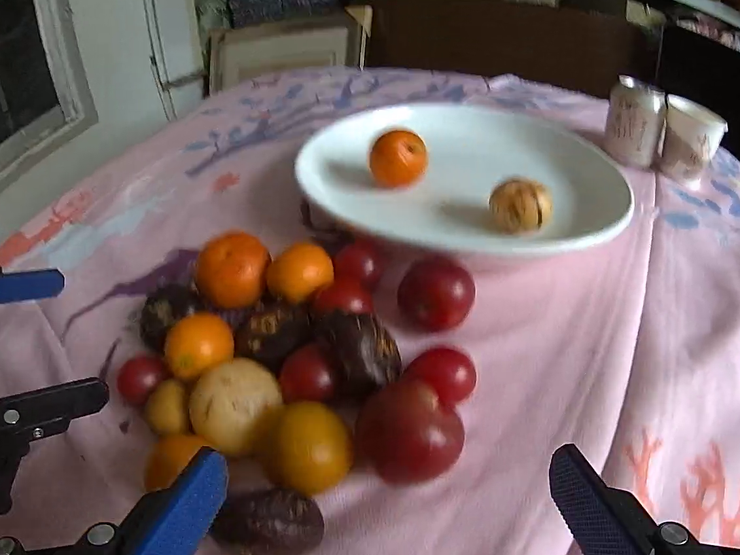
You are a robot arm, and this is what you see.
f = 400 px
Is it accurate to tell a viewer of this photo that the paper cup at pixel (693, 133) sits on the left side of the red fruit at pixel (410, 434)?
No.
To approach the red fruit at pixel (410, 434) from the side facing the orange at pixel (231, 264), do I come in from the left or right, in the camera view?
Left.
Which direction should the orange at pixel (231, 264) be pushed, away from the camera or toward the camera, so it ends up the same distance from the lens as the red fruit at pixel (410, 434)?
Toward the camera.
For the red fruit at pixel (410, 434) and the paper cup to be equally far from the camera by moving only the red fruit at pixel (410, 434), should the red fruit at pixel (410, 434) go away from the camera or toward the camera?
Away from the camera.
To swap the paper cup and the orange at pixel (231, 264), which way should someone at the camera slide the orange at pixel (231, 264), left or right?
Right.
